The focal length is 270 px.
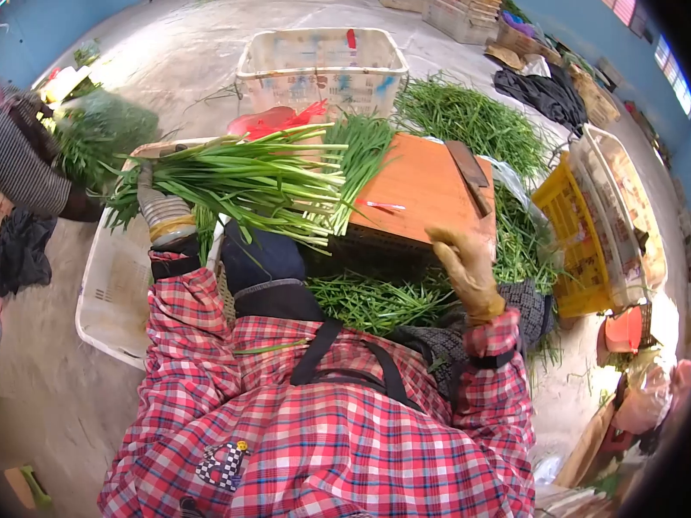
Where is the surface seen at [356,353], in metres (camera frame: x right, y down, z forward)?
(0.019, 0.144, 0.386)

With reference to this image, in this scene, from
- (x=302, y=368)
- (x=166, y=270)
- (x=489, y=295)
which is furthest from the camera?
(x=302, y=368)

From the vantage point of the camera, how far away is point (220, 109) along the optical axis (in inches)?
44.11

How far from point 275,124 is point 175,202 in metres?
0.756

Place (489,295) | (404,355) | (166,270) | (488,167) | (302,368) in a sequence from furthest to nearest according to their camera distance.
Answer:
(488,167) → (404,355) → (302,368) → (489,295) → (166,270)

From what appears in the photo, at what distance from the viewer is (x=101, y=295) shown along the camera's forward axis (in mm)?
534

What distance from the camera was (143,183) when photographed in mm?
273

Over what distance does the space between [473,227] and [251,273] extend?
0.569 meters

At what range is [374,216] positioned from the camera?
65.5 centimetres

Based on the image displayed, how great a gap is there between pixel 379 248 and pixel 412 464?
2.174ft

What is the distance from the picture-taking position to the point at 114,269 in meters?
0.609

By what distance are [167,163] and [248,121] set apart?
0.775 m

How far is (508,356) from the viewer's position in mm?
296

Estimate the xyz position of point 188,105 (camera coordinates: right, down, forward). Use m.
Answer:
(-0.875, -0.875, 1.127)

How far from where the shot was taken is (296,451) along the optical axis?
0.528 ft

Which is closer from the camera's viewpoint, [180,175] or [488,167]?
[180,175]

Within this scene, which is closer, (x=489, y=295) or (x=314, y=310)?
(x=489, y=295)

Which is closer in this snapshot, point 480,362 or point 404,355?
point 480,362

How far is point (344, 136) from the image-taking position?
70.0 cm

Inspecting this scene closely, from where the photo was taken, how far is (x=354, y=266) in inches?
33.02

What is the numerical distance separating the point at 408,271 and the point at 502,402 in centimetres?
55.0

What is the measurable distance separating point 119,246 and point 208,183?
0.637 metres

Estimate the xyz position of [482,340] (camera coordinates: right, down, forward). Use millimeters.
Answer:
(176, 104, 293)
